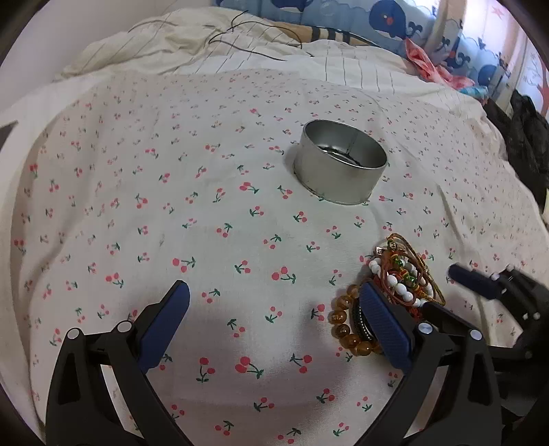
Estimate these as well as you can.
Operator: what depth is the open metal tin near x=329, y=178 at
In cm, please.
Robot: Seen from the camera, the open metal tin near x=329, y=178 lies at a depth of 19.5 centimeters.
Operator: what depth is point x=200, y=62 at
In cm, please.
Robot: Seen from the camera, point x=200, y=62 lies at a depth of 46.5 centimeters.
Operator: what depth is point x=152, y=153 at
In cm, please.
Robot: Seen from the camera, point x=152, y=153 lies at a depth of 22.1 centimeters.
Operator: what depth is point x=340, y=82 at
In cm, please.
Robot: Seen from the camera, point x=340, y=82 lies at a depth of 46.2 centimeters.
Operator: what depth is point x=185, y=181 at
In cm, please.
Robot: Seen from the camera, point x=185, y=181 lies at a depth of 20.5 centimeters.
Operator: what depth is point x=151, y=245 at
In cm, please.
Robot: Seen from the camera, point x=151, y=245 lies at a depth of 16.2 centimeters.
